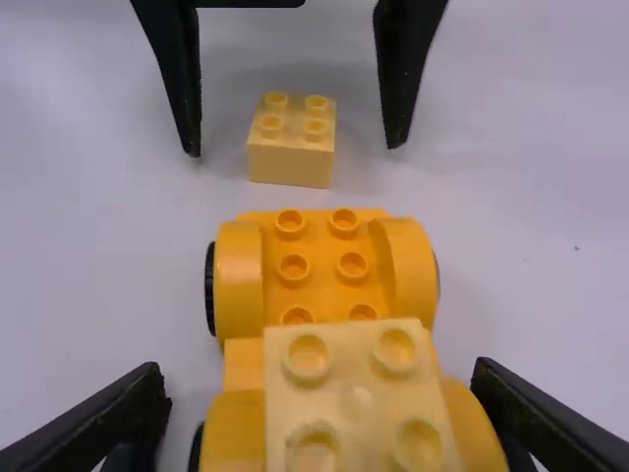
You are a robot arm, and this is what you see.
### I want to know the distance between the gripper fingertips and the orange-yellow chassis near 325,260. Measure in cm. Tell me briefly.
My estimate: 3.3 cm.

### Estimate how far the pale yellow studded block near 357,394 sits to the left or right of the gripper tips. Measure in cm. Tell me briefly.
0.7 cm right or so.

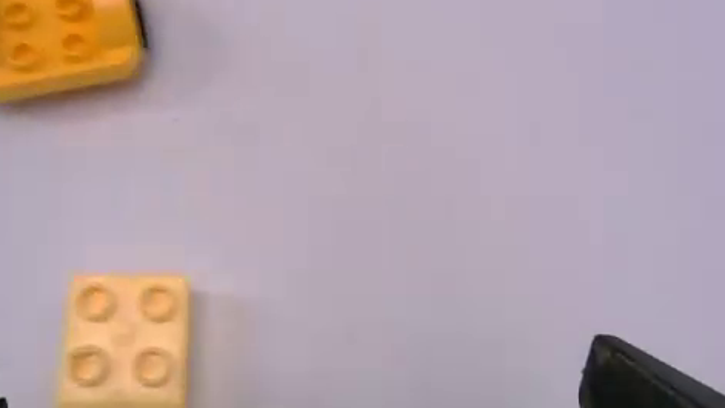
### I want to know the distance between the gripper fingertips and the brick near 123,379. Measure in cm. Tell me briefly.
My estimate: 7.0 cm.

